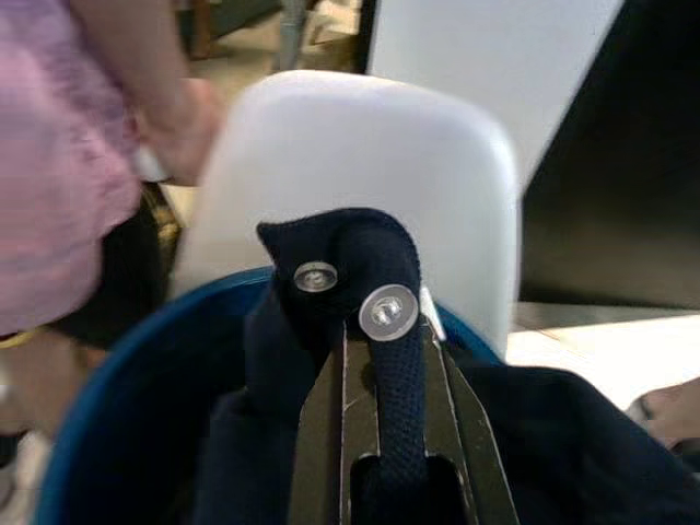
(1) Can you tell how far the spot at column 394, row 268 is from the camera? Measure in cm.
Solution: around 8.9 centimeters
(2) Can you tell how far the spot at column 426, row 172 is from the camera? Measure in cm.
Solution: around 40.2 centimeters
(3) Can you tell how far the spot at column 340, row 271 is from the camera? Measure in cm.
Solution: around 9.8 centimeters
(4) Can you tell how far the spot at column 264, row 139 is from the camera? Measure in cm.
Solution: around 39.9 centimeters
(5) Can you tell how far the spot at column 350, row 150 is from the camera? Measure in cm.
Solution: around 39.9 centimeters
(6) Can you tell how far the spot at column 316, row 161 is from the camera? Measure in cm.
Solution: around 40.2 centimeters
